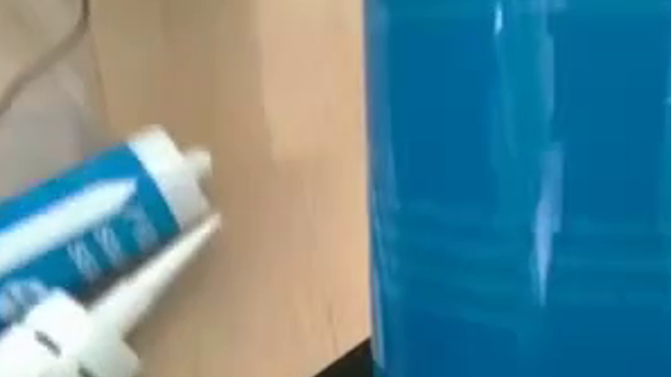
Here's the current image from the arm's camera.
measured depth of the spot at (x=597, y=292):
6.1 cm
the spot at (x=195, y=95) depth:
42.1 cm
camera depth of the spot at (x=362, y=222):
39.1 cm
the spot at (x=434, y=32) distance from viewpoint:
6.5 cm
